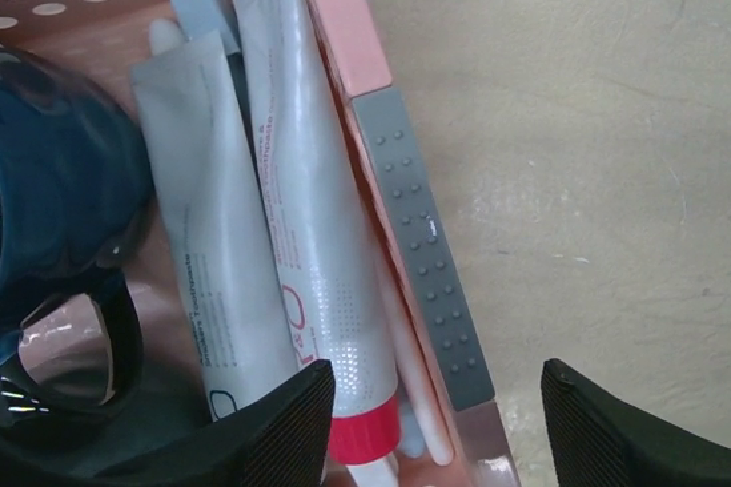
Q: In the left-right direction, how far is the navy mug from the fingers? In cm, please.
A: Maybe 8.9 cm to the left.
Q: Tool tip moves 2.4 cm along its heading. Still short of the navy mug afterwards? Return a boolean.
A: false
